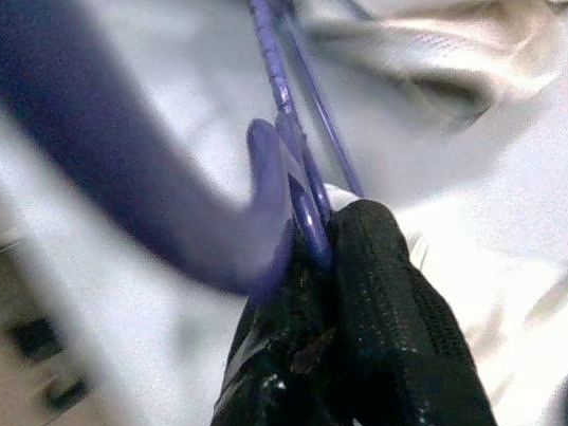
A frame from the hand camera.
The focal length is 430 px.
Along the viewing direction, how far away is pixel column 323, row 410 (m)?
0.061 m.

I need the depth offset of pixel column 169, row 1 relative to pixel column 391, row 264, please. Measure in m.
0.126 m.

Pixel column 371, row 274 is how far from the camera (m)?
0.066 m.

how far apart pixel column 317, row 309 and pixel column 53, row 69
Measure in m.
0.049 m.

Is the gap between the camera and pixel column 53, row 69 smaller than 0.04 m?
No.

I want to know how far pixel column 317, row 309 is from the camera. Measure in m.
0.066 m.

Less than 0.03 m between the lens and pixel column 431, row 297?
No.

distance pixel column 391, row 264 and pixel column 169, row 1
Measure in m.
0.177 m.

